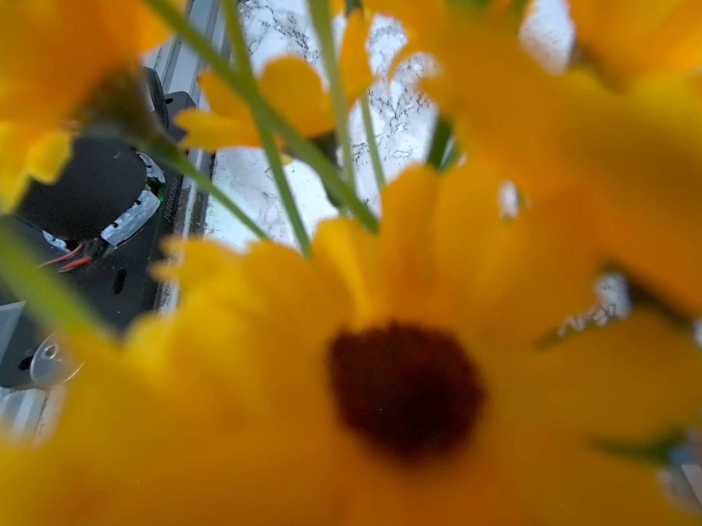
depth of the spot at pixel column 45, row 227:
20 cm
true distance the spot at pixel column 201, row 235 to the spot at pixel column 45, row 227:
7 cm
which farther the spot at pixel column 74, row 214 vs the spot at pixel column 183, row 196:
the spot at pixel column 183, row 196
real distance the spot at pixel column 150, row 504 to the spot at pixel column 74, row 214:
19 cm
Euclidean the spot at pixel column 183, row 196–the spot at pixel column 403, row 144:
14 cm
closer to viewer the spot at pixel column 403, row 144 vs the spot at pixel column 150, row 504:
the spot at pixel column 150, row 504
